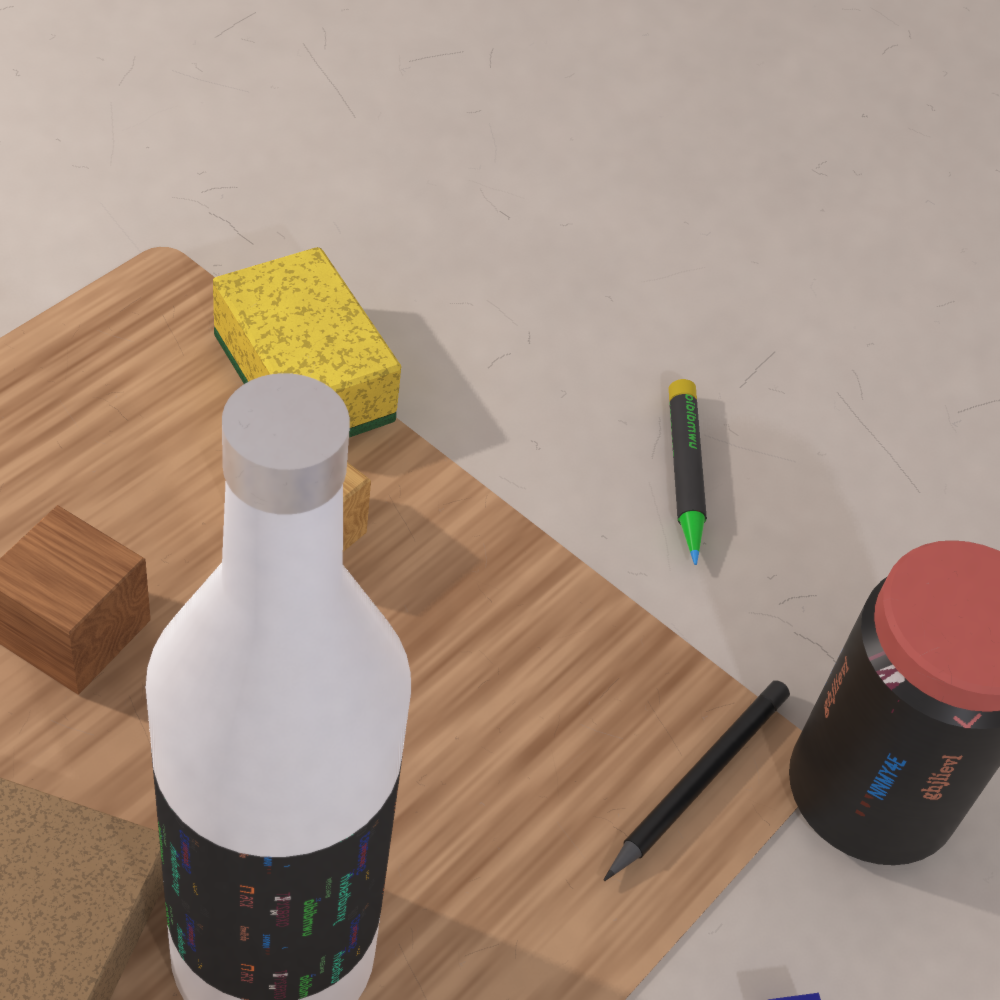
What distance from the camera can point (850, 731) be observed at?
0.64 metres

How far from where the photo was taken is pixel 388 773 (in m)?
0.50

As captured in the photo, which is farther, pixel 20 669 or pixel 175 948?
pixel 20 669

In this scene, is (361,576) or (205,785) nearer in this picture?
(205,785)

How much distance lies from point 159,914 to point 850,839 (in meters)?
0.27

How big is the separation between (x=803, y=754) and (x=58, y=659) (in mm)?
300

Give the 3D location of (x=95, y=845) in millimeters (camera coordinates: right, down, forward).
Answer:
(-148, 126, 622)

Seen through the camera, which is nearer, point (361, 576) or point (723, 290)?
point (361, 576)

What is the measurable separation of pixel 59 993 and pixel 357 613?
0.22m

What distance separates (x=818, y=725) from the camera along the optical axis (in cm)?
66.4

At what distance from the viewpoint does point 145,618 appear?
0.71 m

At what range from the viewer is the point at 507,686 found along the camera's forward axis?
0.72 metres

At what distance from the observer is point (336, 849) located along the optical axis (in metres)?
0.51

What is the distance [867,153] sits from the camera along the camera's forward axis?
3.180 ft

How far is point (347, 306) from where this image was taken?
791 millimetres

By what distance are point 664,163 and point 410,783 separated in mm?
416

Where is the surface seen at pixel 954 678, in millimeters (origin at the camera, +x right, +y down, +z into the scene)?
(156, 61, 585)

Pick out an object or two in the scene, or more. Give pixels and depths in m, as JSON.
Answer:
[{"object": "pen", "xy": [699, 776], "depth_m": 0.691}, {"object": "jar", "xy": [908, 710], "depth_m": 0.602}]
